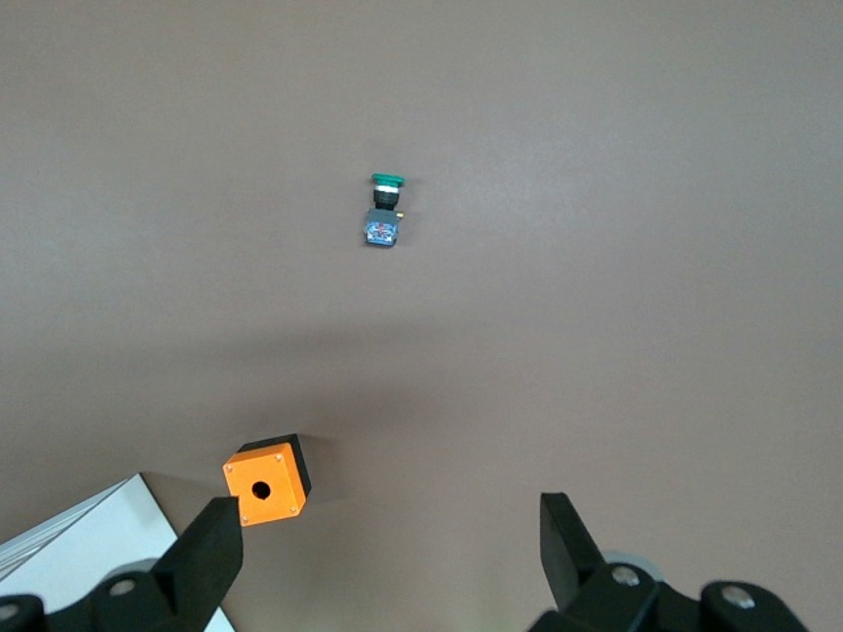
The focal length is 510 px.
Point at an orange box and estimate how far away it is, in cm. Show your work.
Position in the image: (268, 477)
Edge pixels: (258, 441), (277, 519)
Apparent size = sqrt((277 - 258)^2 + (519 - 441)^2) = 80 px
Actual size ≈ 9.5 cm
Distance from the camera = focal length * actual size / apparent size = 510 * 9.5 / 80 = 60.6 cm
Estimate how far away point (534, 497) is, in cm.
64.2
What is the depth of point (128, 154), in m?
0.589
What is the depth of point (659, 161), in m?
0.576
